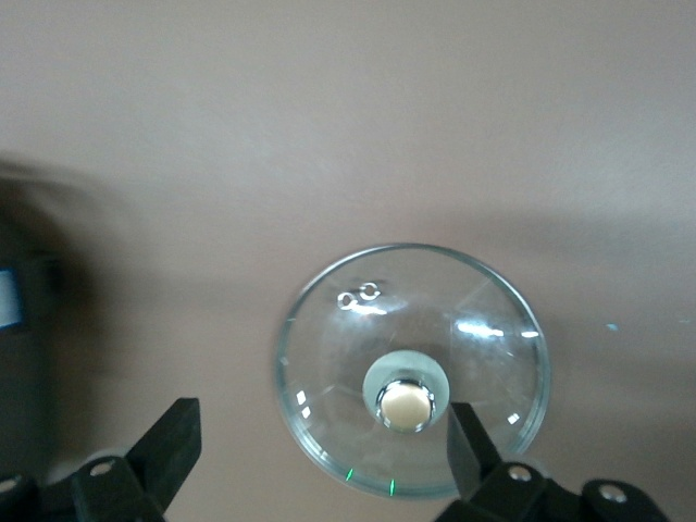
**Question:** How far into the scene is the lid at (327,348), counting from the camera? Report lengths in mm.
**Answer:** About 384 mm.

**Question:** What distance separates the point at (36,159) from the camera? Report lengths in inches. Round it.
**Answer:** About 15 in.

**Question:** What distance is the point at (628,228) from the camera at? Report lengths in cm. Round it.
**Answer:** About 34 cm.

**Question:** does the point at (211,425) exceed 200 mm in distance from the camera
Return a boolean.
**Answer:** True

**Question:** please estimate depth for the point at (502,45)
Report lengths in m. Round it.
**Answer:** About 0.33 m.

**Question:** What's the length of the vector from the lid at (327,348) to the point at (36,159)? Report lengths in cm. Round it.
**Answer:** About 32 cm.

